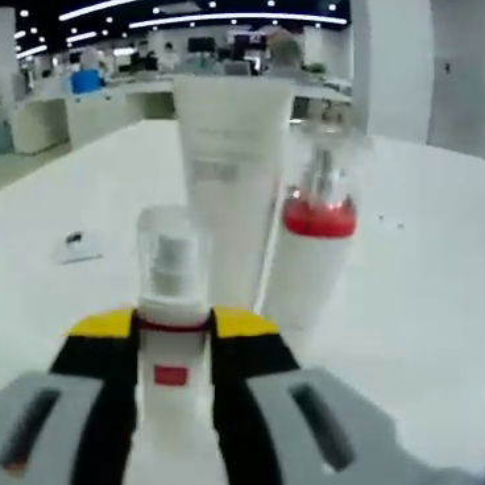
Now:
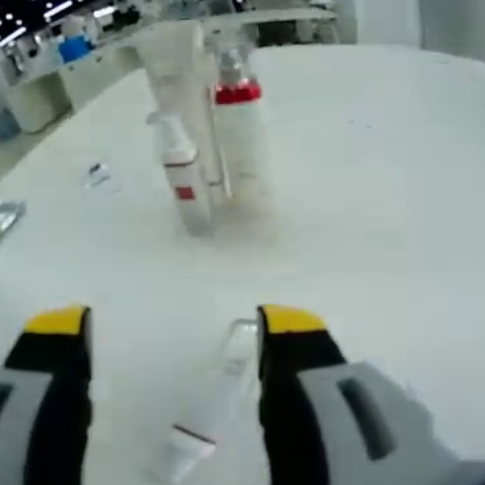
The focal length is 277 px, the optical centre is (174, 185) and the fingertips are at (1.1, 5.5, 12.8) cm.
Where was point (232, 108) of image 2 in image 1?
[314, 242]
